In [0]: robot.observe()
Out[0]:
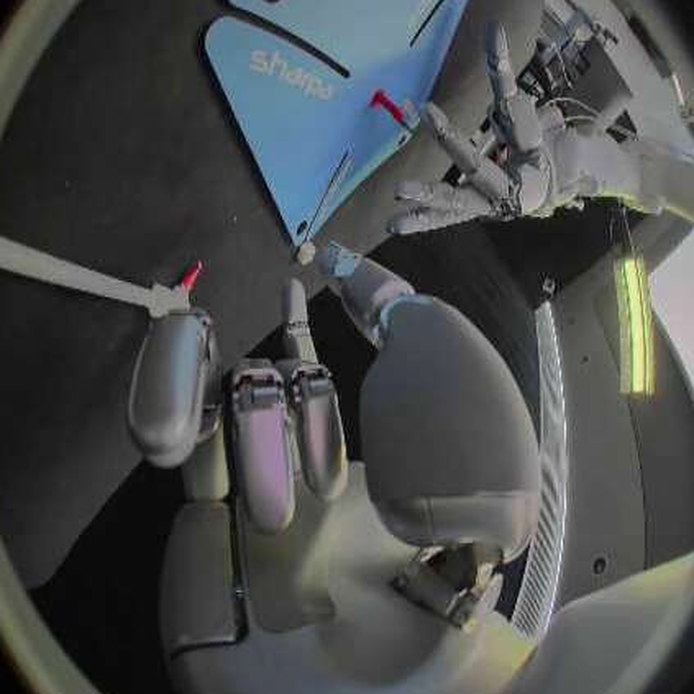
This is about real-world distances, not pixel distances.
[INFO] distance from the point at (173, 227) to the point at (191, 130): 46 mm
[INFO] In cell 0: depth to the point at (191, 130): 67 mm
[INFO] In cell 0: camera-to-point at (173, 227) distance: 95 mm
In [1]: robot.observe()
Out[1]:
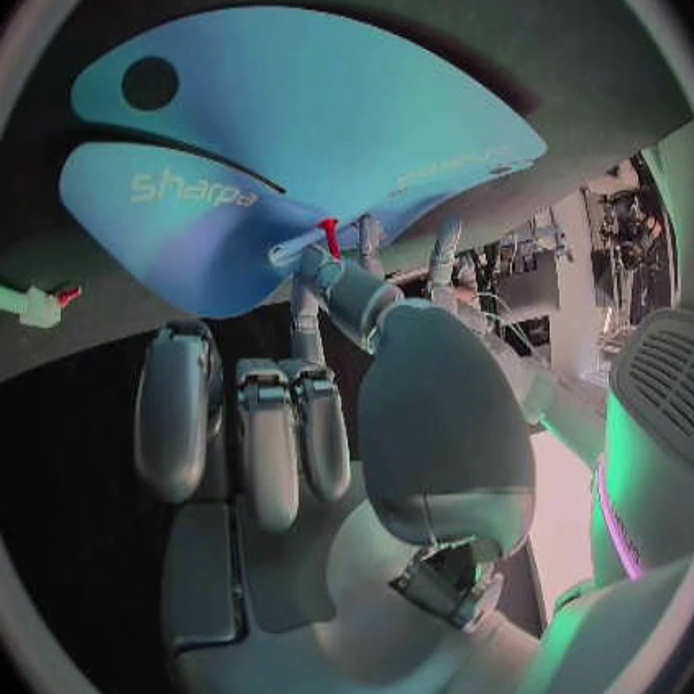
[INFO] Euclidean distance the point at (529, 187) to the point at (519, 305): 1378 mm
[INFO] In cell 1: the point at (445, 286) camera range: 210 mm
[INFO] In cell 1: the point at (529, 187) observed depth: 170 mm
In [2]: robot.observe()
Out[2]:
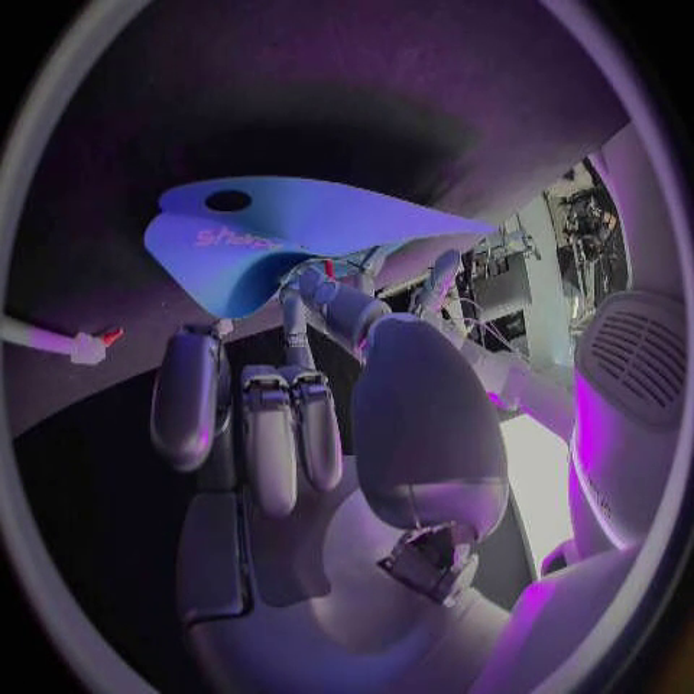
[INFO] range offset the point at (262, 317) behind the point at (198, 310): 174 mm
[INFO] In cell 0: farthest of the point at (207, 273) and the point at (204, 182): the point at (207, 273)
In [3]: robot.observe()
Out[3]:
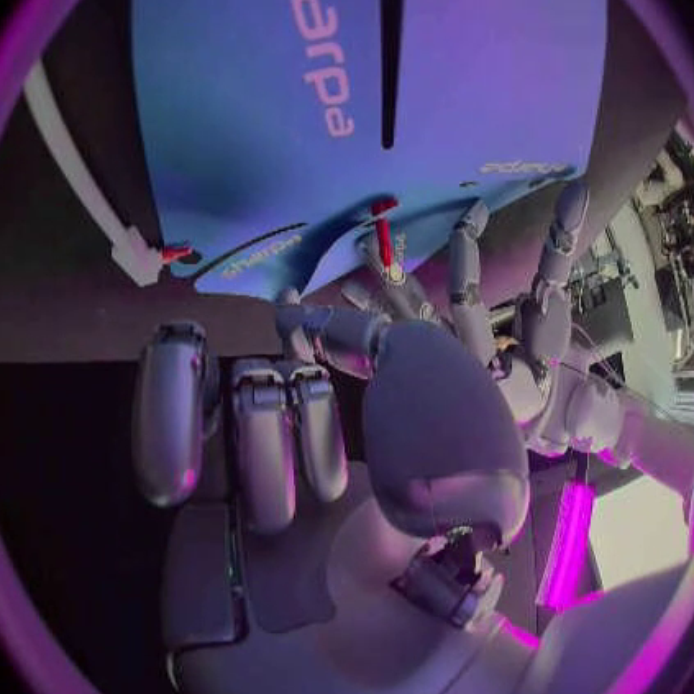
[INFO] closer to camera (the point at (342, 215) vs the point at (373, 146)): the point at (373, 146)
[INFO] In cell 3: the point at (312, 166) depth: 85 mm
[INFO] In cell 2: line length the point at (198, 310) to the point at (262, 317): 175 mm
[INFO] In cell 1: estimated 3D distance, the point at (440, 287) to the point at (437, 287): 3 mm
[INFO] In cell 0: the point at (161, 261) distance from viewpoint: 102 mm
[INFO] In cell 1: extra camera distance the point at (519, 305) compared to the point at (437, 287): 976 mm
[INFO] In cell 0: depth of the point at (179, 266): 117 mm
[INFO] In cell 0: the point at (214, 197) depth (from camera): 106 mm
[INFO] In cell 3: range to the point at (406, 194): 116 mm
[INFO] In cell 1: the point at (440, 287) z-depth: 210 mm
